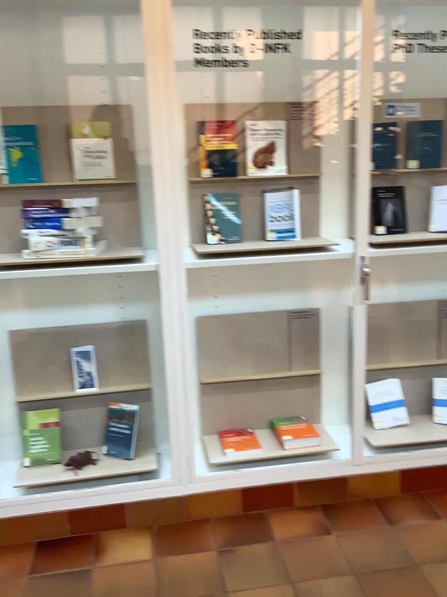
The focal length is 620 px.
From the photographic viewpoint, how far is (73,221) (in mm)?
2530

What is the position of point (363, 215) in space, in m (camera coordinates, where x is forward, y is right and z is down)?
(2.62, 0.59, -0.35)

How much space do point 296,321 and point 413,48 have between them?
53.5 inches

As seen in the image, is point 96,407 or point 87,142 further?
point 96,407

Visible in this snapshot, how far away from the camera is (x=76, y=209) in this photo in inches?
101

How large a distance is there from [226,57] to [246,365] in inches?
55.4

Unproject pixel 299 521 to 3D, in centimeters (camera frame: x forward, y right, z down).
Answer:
(269, 33, 96)

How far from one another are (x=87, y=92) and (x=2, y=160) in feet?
1.49

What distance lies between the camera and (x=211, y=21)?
2663 mm

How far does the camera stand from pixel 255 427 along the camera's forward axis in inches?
120

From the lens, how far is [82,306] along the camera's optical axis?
287cm

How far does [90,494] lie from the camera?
2.70 m

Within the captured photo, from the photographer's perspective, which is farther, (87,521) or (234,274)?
(234,274)

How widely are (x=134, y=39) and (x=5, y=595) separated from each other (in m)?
2.23

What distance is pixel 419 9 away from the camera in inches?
109

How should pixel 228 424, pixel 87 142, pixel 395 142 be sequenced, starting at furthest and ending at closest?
1. pixel 228 424
2. pixel 395 142
3. pixel 87 142

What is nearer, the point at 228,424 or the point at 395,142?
the point at 395,142

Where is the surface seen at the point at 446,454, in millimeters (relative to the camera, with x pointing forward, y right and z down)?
(2911, 1051, 733)

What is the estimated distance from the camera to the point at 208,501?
9.09 ft

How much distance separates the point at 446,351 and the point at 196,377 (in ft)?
4.20

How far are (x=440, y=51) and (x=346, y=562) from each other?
225 cm

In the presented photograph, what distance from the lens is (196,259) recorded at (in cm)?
261

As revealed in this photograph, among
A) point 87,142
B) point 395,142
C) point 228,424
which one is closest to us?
point 87,142
